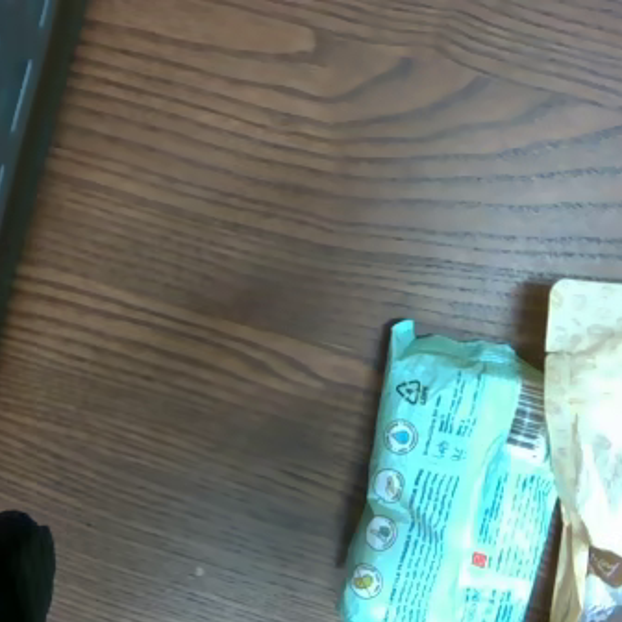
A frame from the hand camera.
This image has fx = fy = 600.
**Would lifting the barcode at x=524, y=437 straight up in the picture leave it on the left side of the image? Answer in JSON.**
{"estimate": "no"}

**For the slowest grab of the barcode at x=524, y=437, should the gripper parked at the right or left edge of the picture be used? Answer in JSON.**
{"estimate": "left"}

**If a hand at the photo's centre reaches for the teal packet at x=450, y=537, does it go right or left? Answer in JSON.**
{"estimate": "right"}

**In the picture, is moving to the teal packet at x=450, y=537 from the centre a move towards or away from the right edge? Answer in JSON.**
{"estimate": "towards"}

